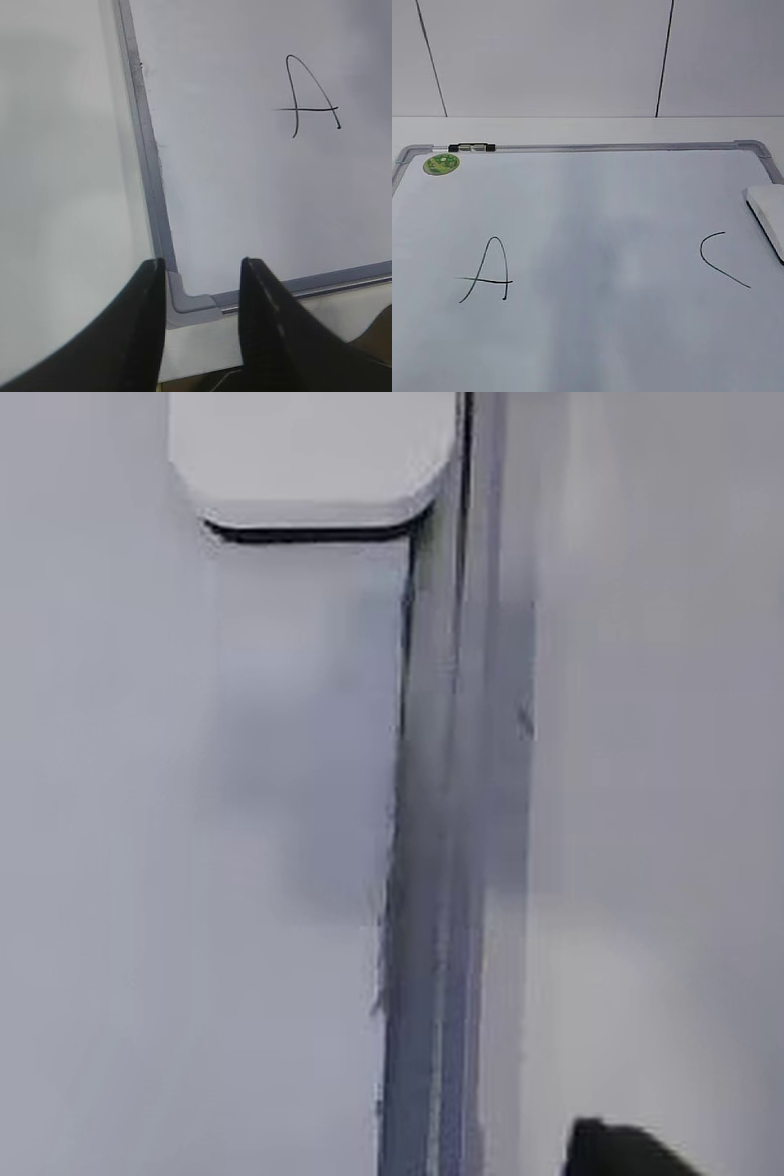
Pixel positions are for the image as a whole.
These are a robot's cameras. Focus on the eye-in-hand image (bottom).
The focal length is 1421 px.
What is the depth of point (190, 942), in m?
0.295
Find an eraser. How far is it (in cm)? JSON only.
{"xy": [314, 396], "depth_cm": 30.1}
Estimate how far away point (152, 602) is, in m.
0.321
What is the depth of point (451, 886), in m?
0.293
